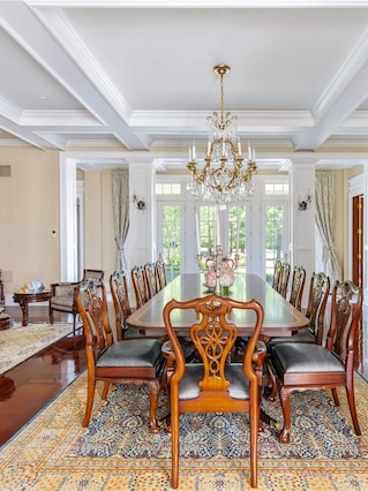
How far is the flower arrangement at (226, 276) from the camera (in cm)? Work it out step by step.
Opposite edges: (227, 264), (227, 286)
Physical size ~ 18.6 cm
Size in pixels = 286 - 264 = 22 px
Focal length ~ 380 px
Distance from the camera = focal length * physical size / size in pixels = 380 * 18.6 / 22 = 321.3 cm
